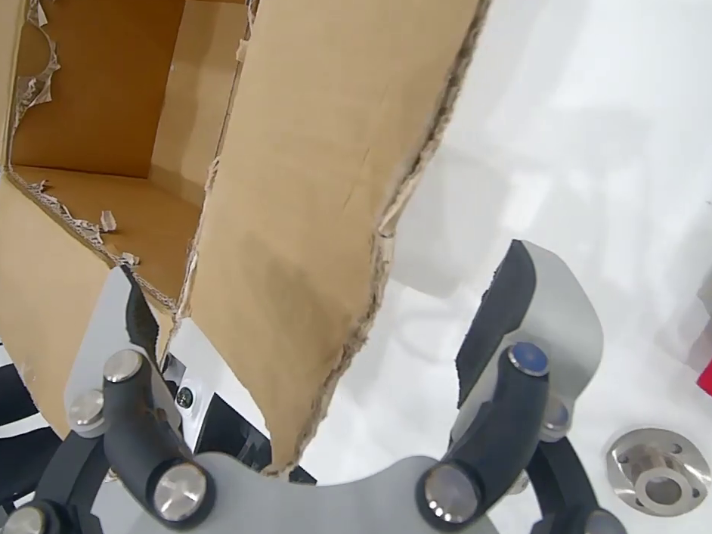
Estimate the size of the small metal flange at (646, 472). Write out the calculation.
True span ≈ 5.5 cm
Endpoints: (608, 472), (710, 472)
Apparent span = 710 − 608 = 102 px
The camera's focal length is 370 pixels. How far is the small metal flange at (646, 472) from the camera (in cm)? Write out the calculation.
Distance from the camera = focal length × true span ÷ apparent span = 370 × 5.5 ÷ 102 = 20.0 cm
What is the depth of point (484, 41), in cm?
26.6
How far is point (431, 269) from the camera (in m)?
0.292
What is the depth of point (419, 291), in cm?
29.7
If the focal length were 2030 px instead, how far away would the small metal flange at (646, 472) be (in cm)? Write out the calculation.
Distance from the camera = focal length × true span ÷ apparent span = 2030 × 5.5 ÷ 102 = 109.5 cm
